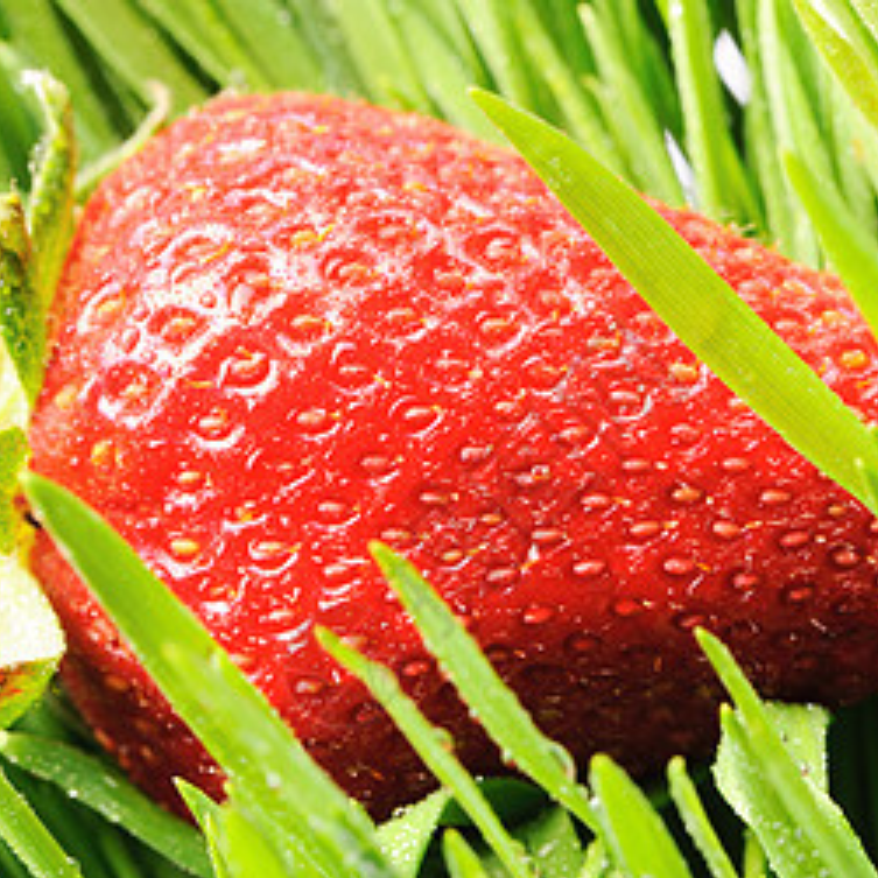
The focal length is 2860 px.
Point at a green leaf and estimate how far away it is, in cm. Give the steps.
Position in the image: (694, 299)
Edges: (480, 92), (862, 491)
Size in the image = √((862 − 480)² + (491 − 92)²) = 552 px
Actual size ≈ 2.0 cm
Depth = focal length × actual size / size in the image = 2860 × 2.0 / 552 = 10.4 cm
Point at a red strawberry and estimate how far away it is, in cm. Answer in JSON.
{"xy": [445, 445], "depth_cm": 12.7}
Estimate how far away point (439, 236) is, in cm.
13.2
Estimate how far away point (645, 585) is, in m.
0.127
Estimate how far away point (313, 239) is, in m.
0.132
